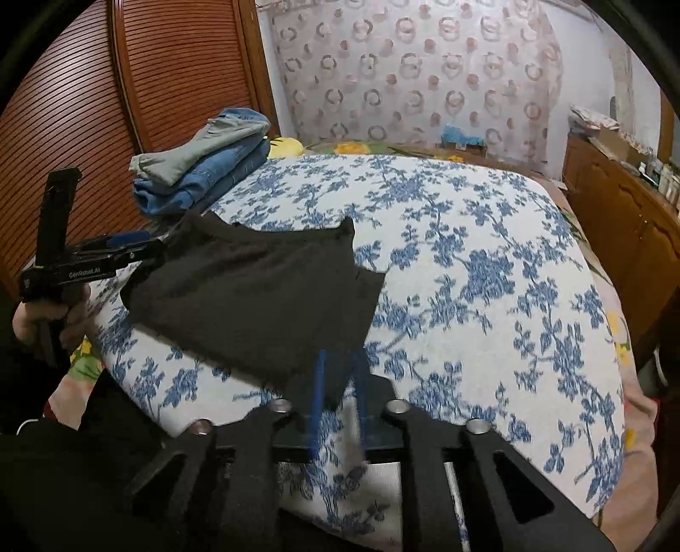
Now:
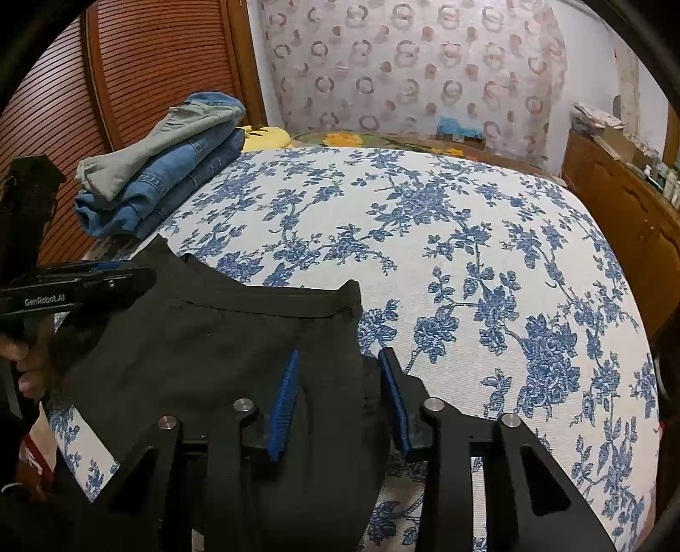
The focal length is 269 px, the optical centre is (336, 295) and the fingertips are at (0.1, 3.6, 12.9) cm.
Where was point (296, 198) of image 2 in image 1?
[314, 189]
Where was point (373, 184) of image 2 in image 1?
[370, 180]
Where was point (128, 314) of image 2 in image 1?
[183, 257]
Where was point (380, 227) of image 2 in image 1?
[373, 204]
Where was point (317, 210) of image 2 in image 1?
[330, 196]
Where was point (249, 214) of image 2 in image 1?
[281, 199]
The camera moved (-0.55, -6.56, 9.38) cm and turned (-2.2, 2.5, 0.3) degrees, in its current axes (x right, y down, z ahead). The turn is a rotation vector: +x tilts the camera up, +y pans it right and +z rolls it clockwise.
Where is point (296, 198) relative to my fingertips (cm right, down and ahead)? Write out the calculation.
Same point in image 1: (314, 189)
Lens distortion: too large to triangulate
Depth ≈ 26.1 cm
Right of the camera ≈ -4.1 cm
Down from the camera ≈ -10.0 cm
Offset = (right, down, depth) - fingertips = (-4.1, -10.0, 26.1) - (0.1, 3.6, 12.9) = (-4.2, -13.6, 13.2) cm
Would closing now pinch that exact spot? no
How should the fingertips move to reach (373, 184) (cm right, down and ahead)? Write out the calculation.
Same point in image 1: (370, 180)
Lens distortion: too large to triangulate
Depth ≈ 26.7 cm
Right of the camera ≈ 4.0 cm
Down from the camera ≈ -11.9 cm
Offset = (right, down, depth) - fingertips = (4.0, -11.9, 26.7) - (0.1, 3.6, 12.9) = (3.9, -15.5, 13.8) cm
Would closing now pinch that exact spot? no
